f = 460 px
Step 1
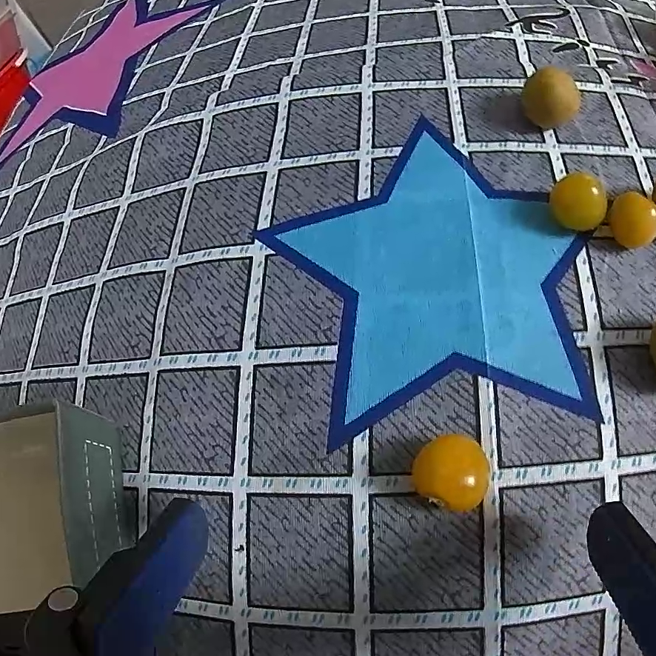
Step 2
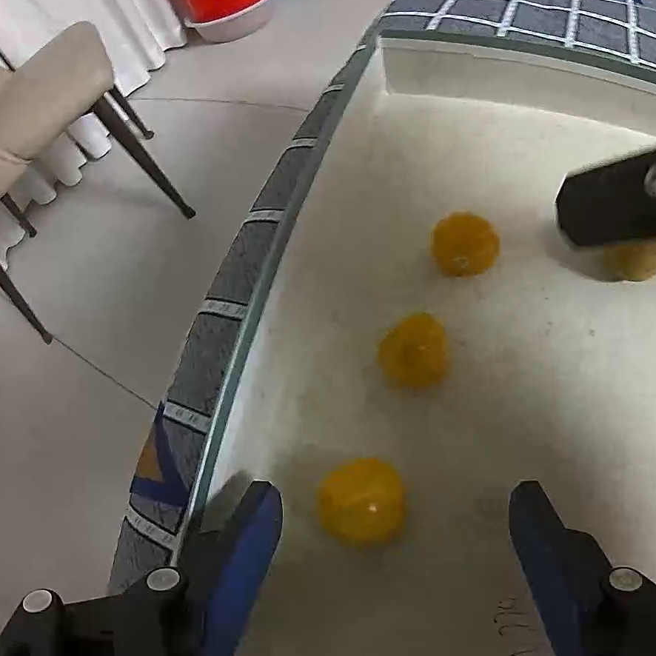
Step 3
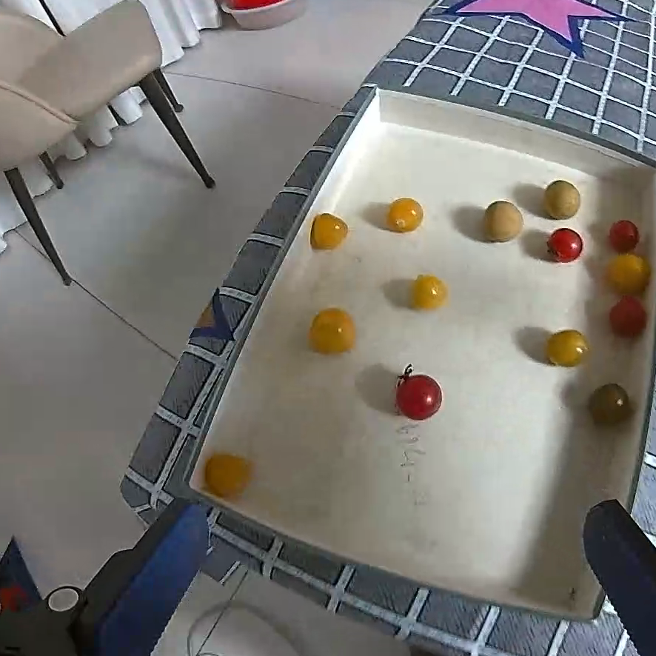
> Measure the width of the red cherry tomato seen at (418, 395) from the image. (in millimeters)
In reality, the red cherry tomato seen at (418, 395) is 25 millimeters wide.
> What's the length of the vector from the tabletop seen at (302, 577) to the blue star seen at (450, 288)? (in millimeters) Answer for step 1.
The vector from the tabletop seen at (302, 577) to the blue star seen at (450, 288) has a length of 106 millimeters.
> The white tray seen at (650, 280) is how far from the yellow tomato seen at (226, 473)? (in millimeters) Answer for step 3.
The distance separating the yellow tomato seen at (226, 473) and the white tray seen at (650, 280) is roughly 262 millimeters.
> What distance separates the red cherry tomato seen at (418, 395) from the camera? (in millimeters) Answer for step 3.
The distance between the camera and the red cherry tomato seen at (418, 395) comes out to 223 millimeters.
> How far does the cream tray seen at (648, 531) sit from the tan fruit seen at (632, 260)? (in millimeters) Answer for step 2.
The estimated distance from the cream tray seen at (648, 531) to the tan fruit seen at (632, 260) is 86 millimeters.
